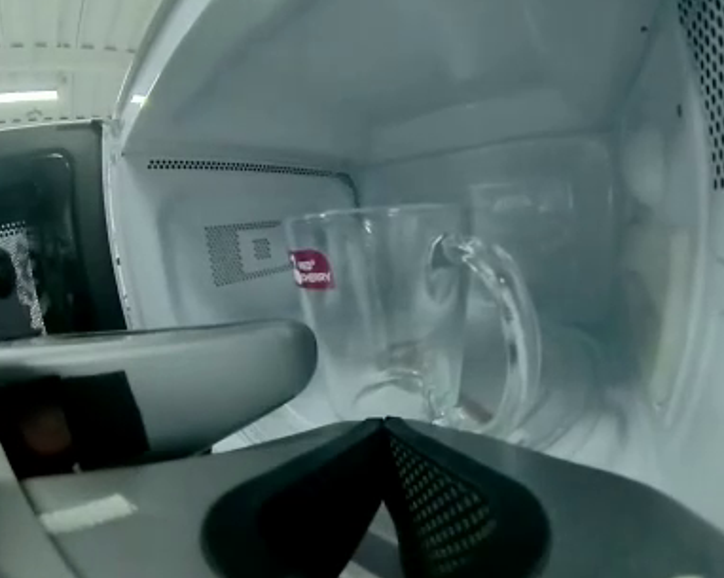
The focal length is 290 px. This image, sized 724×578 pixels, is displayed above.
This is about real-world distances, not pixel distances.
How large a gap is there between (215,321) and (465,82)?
273 millimetres

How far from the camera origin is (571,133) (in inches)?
7.46

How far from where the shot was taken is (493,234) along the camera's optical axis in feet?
0.89

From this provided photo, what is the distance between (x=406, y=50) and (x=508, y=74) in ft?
0.25

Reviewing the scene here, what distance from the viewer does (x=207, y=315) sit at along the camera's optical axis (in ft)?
0.77

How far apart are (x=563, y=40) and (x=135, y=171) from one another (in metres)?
0.28

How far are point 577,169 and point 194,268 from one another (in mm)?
339

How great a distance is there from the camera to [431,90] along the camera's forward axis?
0.562 feet

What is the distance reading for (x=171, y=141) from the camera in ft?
0.51

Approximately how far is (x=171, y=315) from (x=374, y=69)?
0.709 ft

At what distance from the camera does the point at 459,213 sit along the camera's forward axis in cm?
28.4

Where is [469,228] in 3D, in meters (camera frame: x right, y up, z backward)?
(0.112, 0.064, -0.283)

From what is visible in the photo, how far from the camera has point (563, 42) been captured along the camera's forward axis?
0.10m

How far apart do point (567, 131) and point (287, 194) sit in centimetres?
27.1

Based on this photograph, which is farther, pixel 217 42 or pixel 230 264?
pixel 230 264

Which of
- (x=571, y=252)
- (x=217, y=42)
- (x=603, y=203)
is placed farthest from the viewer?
(x=571, y=252)

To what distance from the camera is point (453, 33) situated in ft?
0.36

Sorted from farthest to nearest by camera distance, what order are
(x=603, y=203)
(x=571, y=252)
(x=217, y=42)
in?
(x=571, y=252) > (x=603, y=203) > (x=217, y=42)

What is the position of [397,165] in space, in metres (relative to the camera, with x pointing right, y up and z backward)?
(0.038, 0.138, -0.303)

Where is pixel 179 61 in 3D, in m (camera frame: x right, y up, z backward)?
(-0.070, 0.082, -0.080)

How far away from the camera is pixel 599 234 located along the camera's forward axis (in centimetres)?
19.9

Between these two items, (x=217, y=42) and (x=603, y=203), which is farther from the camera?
(x=603, y=203)
